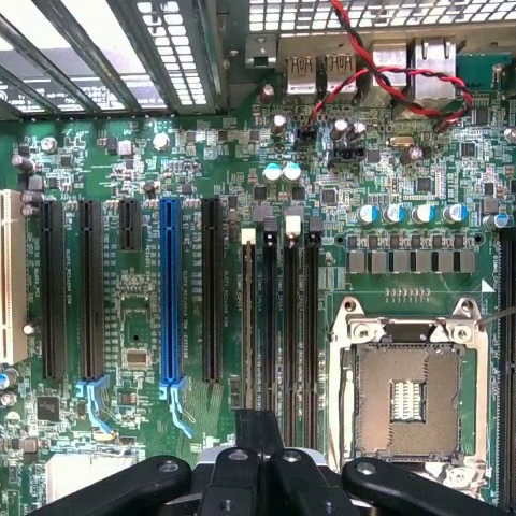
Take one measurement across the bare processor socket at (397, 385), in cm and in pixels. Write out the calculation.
True span ≈ 7.7 cm
Edge pixels: (329, 385), (487, 386)
Span in the image = √((487 - 329)² + (386 - 385)²) = 158 px
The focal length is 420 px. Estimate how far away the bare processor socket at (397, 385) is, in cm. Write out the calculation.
Depth = focal length × true span / span in the image = 420 × 7.7 / 158 = 20.5 cm
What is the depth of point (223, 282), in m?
0.21
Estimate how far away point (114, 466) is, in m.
0.21
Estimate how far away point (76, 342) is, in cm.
21.8
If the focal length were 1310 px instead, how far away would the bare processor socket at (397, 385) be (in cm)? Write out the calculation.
Depth = focal length × true span / span in the image = 1310 × 7.7 / 158 = 63.8 cm
